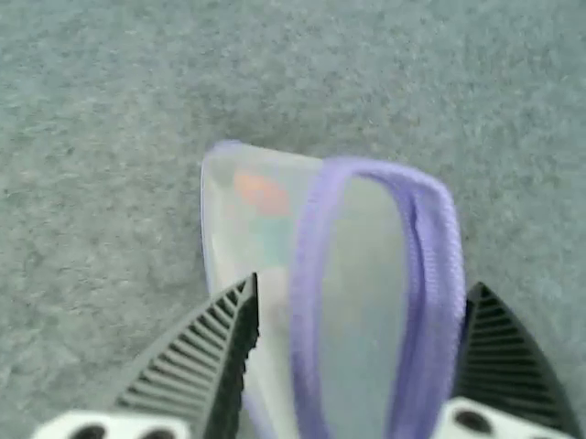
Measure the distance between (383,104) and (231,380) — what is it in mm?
269

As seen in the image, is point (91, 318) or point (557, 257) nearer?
point (91, 318)

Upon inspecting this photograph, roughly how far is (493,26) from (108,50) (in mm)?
308

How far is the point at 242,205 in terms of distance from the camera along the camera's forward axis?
239 millimetres

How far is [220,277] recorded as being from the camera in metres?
0.239

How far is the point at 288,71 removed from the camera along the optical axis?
304mm

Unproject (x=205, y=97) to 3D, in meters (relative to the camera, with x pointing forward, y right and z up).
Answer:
(0.287, -0.055, 0.081)

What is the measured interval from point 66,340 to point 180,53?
0.651 feet

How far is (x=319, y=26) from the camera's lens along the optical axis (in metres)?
0.315

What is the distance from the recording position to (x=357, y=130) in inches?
12.25

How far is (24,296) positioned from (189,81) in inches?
6.67

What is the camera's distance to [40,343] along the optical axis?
0.245 meters

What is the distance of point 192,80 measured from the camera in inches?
11.30

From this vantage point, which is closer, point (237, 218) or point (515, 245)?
point (237, 218)

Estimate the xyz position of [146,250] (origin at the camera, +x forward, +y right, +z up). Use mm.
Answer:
(265, -88, -22)

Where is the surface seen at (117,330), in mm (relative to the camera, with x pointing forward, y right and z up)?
(256, -103, -70)

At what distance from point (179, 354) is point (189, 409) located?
17 millimetres

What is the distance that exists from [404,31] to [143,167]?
227mm

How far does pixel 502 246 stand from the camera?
0.328m

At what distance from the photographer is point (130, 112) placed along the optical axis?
27.5cm
